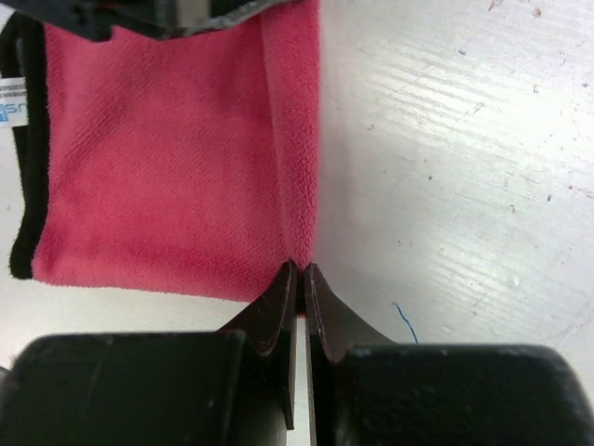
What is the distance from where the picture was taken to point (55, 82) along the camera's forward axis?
16.5cm

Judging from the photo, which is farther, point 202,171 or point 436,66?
point 202,171

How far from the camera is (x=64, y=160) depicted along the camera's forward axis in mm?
168

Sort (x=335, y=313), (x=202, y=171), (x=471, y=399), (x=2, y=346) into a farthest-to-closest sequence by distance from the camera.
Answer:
(x=2, y=346) → (x=202, y=171) → (x=335, y=313) → (x=471, y=399)

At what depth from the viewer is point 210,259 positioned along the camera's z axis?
0.547 feet

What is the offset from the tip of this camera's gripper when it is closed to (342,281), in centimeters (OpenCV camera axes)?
(1.9, 0.6, 1.8)

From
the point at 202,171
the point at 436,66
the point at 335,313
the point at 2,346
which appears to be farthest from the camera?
the point at 2,346

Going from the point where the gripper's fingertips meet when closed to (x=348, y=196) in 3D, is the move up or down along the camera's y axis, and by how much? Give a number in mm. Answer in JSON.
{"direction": "up", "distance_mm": 32}

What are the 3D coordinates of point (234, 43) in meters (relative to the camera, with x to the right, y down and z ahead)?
(-0.029, -0.077, 0.151)

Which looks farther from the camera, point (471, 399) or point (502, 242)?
point (502, 242)

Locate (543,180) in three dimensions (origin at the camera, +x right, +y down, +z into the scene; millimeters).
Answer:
(93, -19, 141)

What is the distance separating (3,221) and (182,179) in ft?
0.397

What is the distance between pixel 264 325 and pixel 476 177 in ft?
0.357

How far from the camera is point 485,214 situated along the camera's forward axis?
0.487 feet

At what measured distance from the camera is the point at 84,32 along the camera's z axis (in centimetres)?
6.7

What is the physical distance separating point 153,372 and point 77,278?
17.4 centimetres

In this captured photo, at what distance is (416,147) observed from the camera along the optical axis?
0.487ft

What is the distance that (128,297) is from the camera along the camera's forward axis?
0.640 ft

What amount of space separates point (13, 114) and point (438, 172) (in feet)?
0.626

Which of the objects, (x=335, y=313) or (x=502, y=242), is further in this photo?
(x=502, y=242)

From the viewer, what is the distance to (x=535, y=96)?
135mm

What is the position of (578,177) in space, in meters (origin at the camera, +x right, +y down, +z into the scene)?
(0.105, -0.020, 0.138)

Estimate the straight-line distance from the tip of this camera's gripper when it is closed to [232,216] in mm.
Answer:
41

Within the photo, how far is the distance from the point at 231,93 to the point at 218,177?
36mm

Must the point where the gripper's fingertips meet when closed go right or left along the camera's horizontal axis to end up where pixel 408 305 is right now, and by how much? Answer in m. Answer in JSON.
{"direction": "right", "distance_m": 0.048}

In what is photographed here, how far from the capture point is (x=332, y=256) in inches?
6.55

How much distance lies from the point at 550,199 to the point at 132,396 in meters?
0.160
